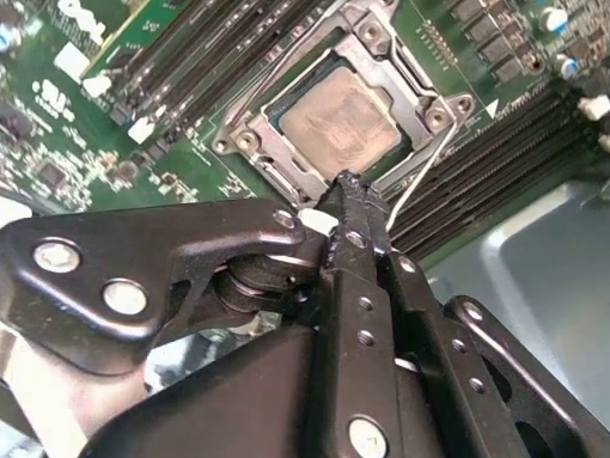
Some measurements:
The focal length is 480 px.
The depth of pixel x=296, y=14 is 0.188 meters.
The depth of pixel x=126, y=8 is 0.192 meters.
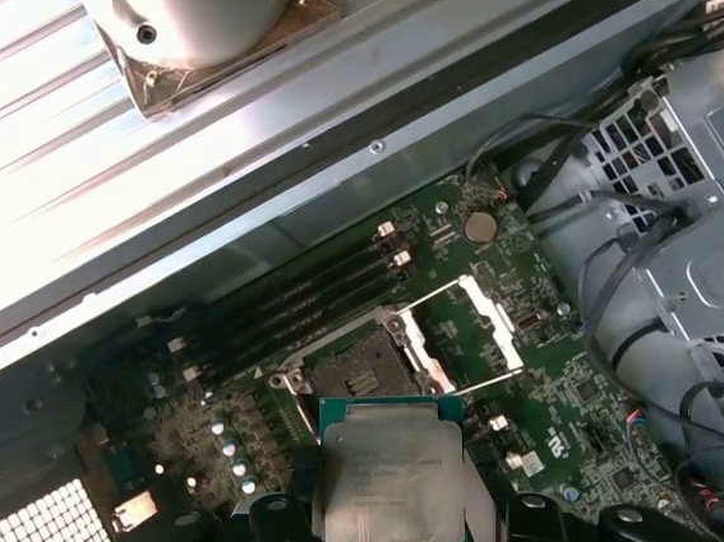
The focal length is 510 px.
The depth of the cpu cover at x=475, y=330 is 0.321 meters.
The depth of pixel x=276, y=232 is 0.248 meters.
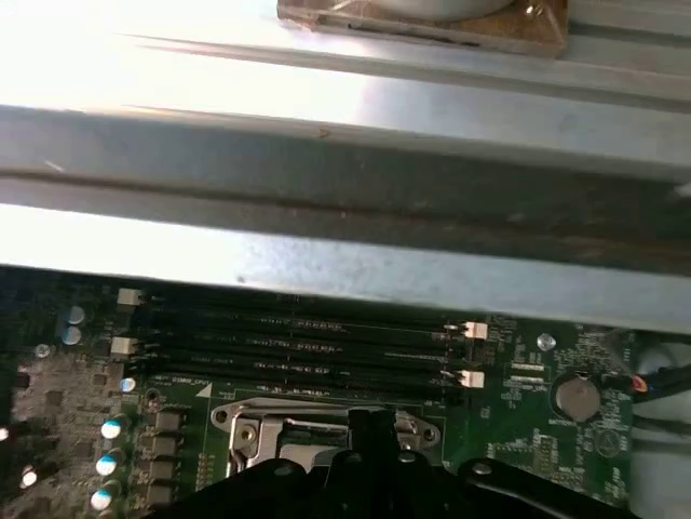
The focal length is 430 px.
The depth of the cover at x=254, y=425 is 0.186 meters.
The depth of pixel x=357, y=473 is 0.100 meters.
